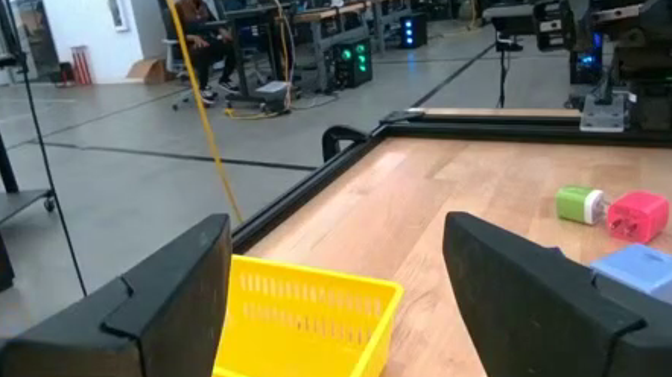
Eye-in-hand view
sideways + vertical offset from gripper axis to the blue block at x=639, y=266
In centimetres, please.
Right 24.5 cm, down 15.1 cm.
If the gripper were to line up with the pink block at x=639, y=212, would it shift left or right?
Right.
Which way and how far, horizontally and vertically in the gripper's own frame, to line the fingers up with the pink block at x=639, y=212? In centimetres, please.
Right 29.1 cm, down 14.4 cm.
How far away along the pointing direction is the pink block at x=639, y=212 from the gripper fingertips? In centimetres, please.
28.1 cm.
